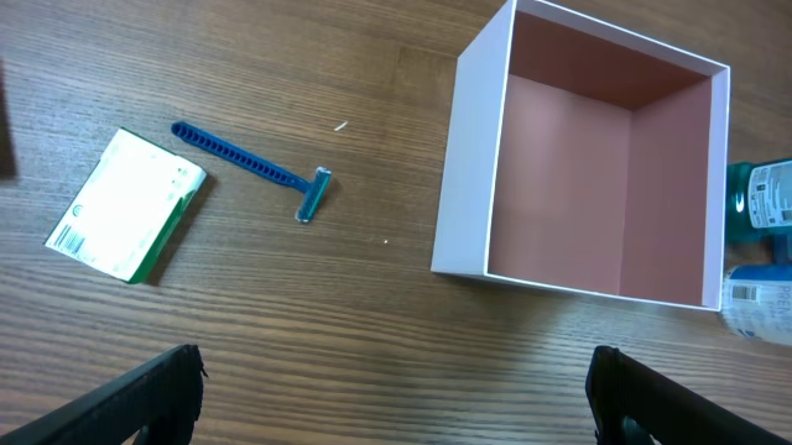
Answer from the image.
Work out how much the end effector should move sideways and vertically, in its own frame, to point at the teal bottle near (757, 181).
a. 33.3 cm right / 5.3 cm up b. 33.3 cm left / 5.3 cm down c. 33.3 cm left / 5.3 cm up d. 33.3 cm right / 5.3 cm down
d. 33.3 cm right / 5.3 cm down
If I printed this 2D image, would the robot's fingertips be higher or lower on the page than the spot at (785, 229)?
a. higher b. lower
b. lower
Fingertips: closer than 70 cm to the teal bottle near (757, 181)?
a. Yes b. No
a. Yes
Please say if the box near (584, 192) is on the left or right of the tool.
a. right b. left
a. right
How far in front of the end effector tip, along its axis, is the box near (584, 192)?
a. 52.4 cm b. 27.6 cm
b. 27.6 cm
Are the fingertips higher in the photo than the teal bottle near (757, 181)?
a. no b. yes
a. no
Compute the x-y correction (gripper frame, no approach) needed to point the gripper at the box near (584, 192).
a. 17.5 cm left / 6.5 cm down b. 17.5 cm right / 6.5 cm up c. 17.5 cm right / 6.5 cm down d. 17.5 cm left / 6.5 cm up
c. 17.5 cm right / 6.5 cm down
